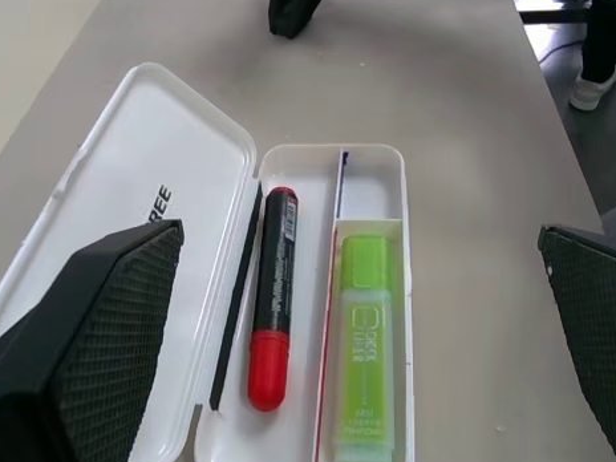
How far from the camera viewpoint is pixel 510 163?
312 millimetres

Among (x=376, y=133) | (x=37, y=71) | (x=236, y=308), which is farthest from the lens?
(x=37, y=71)

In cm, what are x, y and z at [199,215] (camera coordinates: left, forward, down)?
(5.5, 26.9, -0.8)

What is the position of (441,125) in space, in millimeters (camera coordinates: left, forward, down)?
(-88, 339, -70)

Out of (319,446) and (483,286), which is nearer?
(319,446)

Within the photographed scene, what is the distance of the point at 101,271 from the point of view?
7.3cm

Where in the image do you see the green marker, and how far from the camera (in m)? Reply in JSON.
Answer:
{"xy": [365, 364], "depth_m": 0.232}

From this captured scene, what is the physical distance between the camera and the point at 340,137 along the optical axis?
34.2 centimetres

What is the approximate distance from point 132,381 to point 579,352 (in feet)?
0.24

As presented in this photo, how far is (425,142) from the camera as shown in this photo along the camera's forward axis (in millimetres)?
330

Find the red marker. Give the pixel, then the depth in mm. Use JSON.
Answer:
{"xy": [271, 299], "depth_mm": 248}

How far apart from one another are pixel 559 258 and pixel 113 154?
0.675 feet

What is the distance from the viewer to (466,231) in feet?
0.93

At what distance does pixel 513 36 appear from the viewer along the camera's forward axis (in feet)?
1.30

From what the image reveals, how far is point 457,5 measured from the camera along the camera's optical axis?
0.43 meters

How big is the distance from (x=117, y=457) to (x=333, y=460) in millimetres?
155

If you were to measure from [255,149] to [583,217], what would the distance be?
0.626ft

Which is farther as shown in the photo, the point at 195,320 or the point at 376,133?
the point at 376,133

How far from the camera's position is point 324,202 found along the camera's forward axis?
0.984 ft
